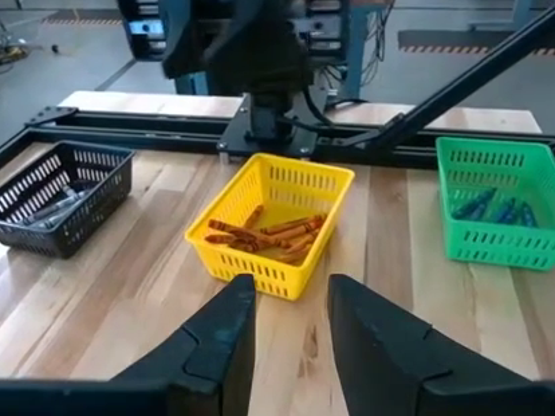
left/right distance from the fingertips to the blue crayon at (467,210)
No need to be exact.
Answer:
Right by 21 centimeters.
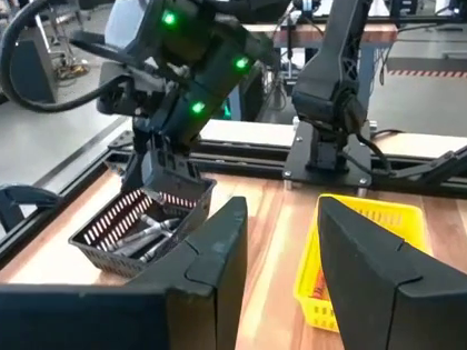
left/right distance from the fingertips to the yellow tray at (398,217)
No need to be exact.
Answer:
Right by 15 centimeters.
